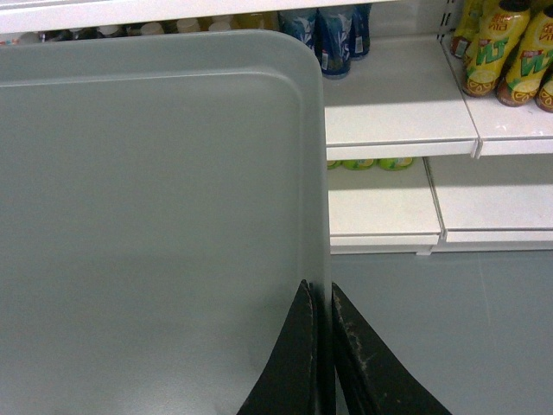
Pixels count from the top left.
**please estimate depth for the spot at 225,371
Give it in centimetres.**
9.5 centimeters

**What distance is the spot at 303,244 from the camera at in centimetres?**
11.4 centimeters

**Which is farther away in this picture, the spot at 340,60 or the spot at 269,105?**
The spot at 340,60

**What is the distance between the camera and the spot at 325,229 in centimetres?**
10.0 centimeters

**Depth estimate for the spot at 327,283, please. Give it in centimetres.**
9.0 centimeters

